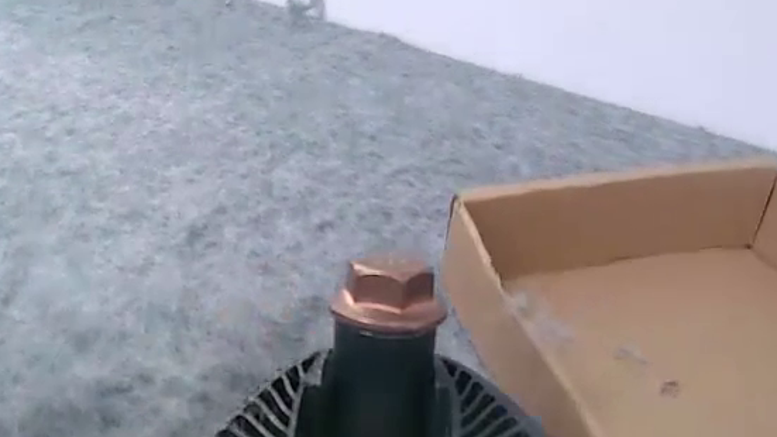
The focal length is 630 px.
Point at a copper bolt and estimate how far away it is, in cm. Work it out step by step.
Location: (388, 296)
Edge pixels: (337, 295), (435, 295)
Apparent size = 435 - 337 = 98 px
Real size ≈ 1.7 cm
Depth = focal length · real size / apparent size = 630 · 1.7 / 98 = 10.9 cm
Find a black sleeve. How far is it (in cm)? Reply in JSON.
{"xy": [380, 423], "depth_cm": 10.7}
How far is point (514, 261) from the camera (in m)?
0.254
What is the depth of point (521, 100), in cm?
42.4
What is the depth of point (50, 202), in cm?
27.9
